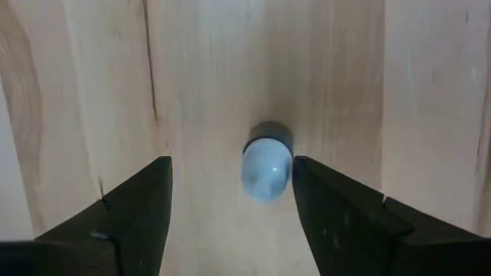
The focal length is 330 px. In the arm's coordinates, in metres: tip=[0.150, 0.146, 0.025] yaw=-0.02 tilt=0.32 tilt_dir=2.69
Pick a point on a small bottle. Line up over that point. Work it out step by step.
Small bottle: pixel (268, 169)
Spot straight below the gripper: (240, 175)
Gap right in the image ≈ 0.009 m
Gap up in the image ≈ 0.003 m
Image right, in the arm's axes = (cos(yaw), sin(yaw)) = (cos(-0.02), sin(-0.02)) = (1.000, -0.020)
Image up, in the arm's axes = (-sin(yaw), cos(yaw)) = (0.020, 1.000)
Move = gap right × image right + gap up × image up = 0.009 × (1.000, -0.020) + 0.003 × (0.020, 1.000) = (0.009, 0.003) m
New position = tip + move = (0.150, 0.146) + (0.009, 0.003) = (0.159, 0.149) m
Length of the move = √(0.009² + 0.003²) = 0.009 m
Already lined up (within 0.02 m)? 0.009 < 0.02, so yes
